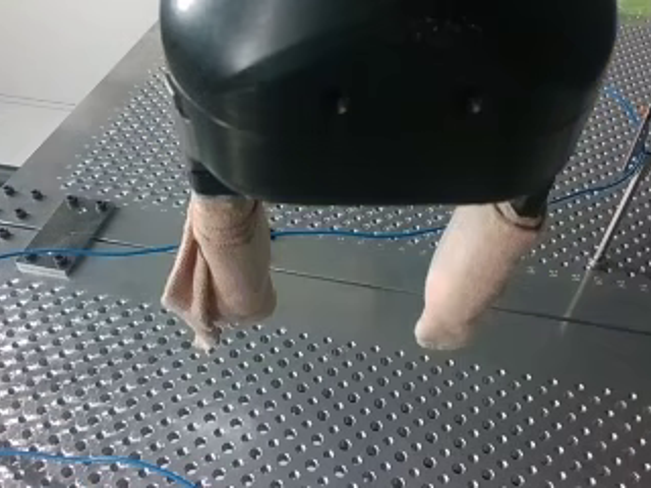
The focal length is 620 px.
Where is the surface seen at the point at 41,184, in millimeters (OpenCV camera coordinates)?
(-292, -62, 638)

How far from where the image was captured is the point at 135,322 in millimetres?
511

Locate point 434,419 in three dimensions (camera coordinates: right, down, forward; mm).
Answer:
(80, 130, 454)

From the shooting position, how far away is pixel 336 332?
1.677 ft

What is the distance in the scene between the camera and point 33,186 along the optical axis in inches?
25.02

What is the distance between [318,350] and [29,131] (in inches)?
67.14

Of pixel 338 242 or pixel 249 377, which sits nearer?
pixel 249 377

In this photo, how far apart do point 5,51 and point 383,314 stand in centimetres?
177.5

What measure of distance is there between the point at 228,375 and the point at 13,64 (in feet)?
5.792

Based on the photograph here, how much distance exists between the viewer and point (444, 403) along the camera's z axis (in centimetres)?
46.6

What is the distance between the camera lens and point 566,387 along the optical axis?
0.481 metres

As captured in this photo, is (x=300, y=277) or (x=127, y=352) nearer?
(x=127, y=352)

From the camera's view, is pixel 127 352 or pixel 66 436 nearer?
pixel 66 436

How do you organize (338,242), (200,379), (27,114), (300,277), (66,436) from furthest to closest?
(27,114) → (338,242) → (300,277) → (200,379) → (66,436)

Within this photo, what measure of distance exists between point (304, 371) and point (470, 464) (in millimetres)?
140

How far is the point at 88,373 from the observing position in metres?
0.473

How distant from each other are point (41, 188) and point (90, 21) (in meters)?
1.275

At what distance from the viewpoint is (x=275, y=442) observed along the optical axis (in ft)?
1.433

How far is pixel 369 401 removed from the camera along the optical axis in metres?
0.463

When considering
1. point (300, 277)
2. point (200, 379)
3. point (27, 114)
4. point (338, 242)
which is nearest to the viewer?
point (200, 379)

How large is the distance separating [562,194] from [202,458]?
46.0 cm

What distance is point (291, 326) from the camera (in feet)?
1.686

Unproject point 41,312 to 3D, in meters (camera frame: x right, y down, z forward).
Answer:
(-0.237, 0.057, 0.514)
